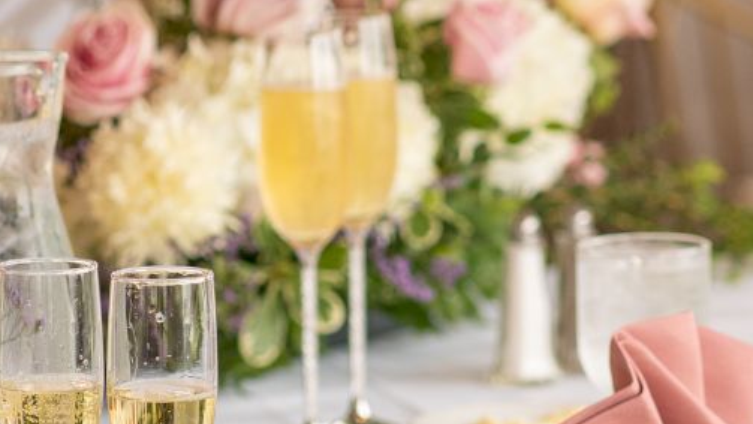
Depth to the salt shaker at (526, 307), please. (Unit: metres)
1.95
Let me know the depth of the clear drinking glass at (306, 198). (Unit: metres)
1.75
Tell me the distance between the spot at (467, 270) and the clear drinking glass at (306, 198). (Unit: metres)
0.39
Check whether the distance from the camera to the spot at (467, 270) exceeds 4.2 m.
Nope.
